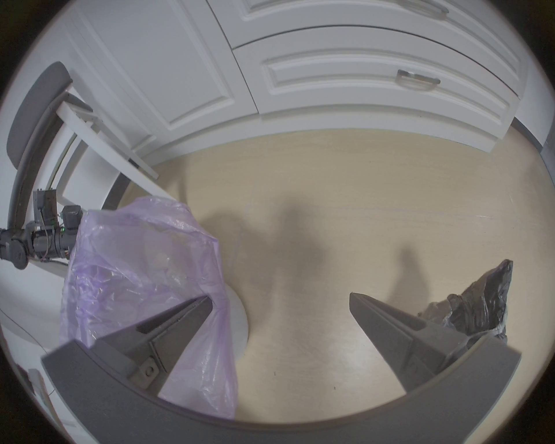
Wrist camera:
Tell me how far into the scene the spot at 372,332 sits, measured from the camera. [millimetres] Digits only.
61
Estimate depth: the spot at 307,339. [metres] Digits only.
0.201
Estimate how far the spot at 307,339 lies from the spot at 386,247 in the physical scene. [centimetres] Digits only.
20.3
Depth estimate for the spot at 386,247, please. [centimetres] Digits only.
22.3
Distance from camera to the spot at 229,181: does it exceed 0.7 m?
no
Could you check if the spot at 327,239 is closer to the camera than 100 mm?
no
